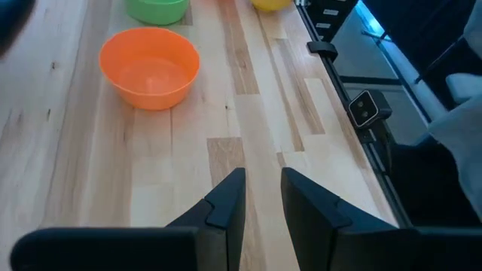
Question: To center the red-orange bowl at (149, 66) on the gripper's axis, what sideways and vertical motion is required?
Answer: 14.5 cm to the left / 3.2 cm up

Question: Along the approach vector, what's the offset from the TCP to the red-orange bowl?
Answer: 26.6 cm

